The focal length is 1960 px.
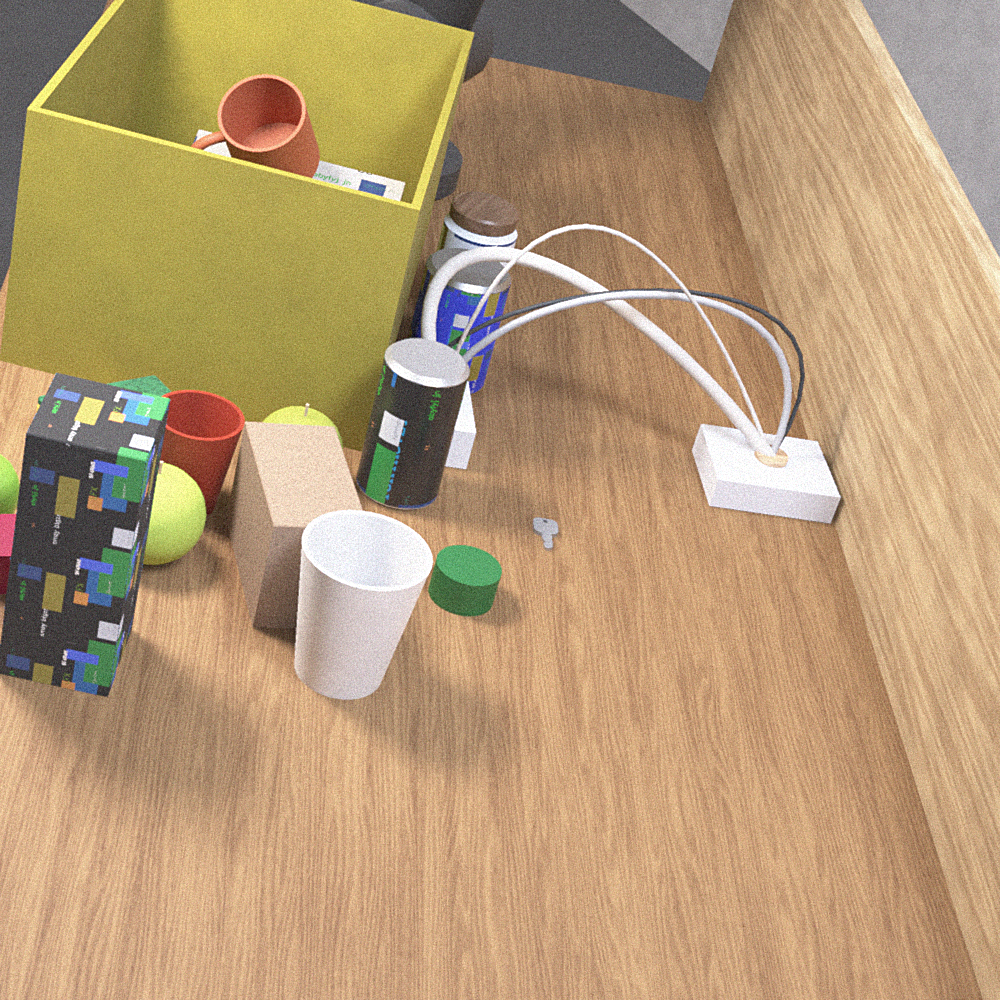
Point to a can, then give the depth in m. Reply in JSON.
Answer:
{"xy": [412, 424], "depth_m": 1.485}

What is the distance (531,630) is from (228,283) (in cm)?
36.0

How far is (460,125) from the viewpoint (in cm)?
218.8

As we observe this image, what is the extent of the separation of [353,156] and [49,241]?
437mm

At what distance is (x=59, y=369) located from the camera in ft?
5.166

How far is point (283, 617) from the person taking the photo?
1372 mm

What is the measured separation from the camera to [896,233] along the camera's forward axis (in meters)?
1.644

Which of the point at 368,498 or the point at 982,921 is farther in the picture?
the point at 368,498

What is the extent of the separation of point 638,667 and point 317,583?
28.2 centimetres

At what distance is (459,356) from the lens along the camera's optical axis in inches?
59.24

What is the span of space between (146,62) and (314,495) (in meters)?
0.664

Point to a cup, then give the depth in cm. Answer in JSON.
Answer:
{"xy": [349, 614], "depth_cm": 127.8}

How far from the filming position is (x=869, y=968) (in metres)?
1.235

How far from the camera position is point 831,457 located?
5.609 ft

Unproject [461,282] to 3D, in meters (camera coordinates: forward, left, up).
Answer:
(1.633, 0.032, 0.181)

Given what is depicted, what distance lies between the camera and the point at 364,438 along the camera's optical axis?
5.194 ft

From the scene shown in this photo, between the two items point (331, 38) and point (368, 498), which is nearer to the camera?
point (368, 498)

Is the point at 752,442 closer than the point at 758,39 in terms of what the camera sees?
Yes

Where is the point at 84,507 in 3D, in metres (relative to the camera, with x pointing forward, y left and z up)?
(1.196, 0.253, -0.005)
